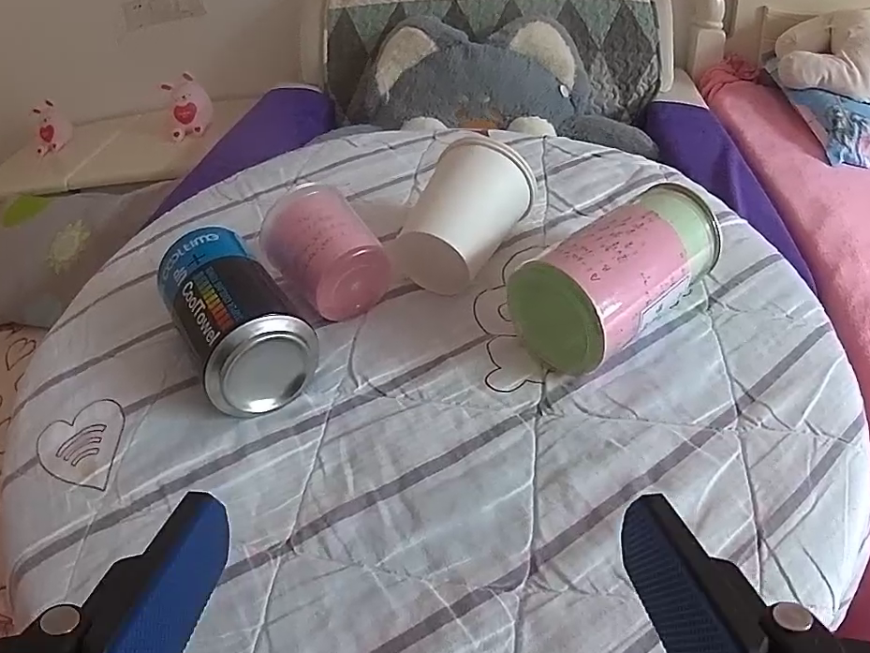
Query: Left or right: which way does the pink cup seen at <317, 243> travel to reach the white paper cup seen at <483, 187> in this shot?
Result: right
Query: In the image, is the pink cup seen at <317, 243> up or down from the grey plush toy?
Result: down
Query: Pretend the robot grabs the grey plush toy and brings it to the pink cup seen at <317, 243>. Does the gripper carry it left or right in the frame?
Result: left
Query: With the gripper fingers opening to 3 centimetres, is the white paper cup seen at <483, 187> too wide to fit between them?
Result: yes
